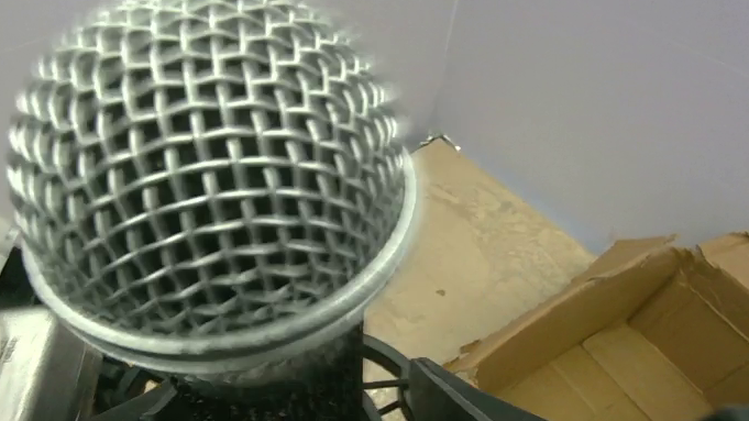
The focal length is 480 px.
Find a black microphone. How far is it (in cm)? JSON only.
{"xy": [208, 173], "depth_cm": 8.0}
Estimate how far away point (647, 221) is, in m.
0.509
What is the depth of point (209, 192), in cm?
8.0
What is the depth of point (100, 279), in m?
0.083
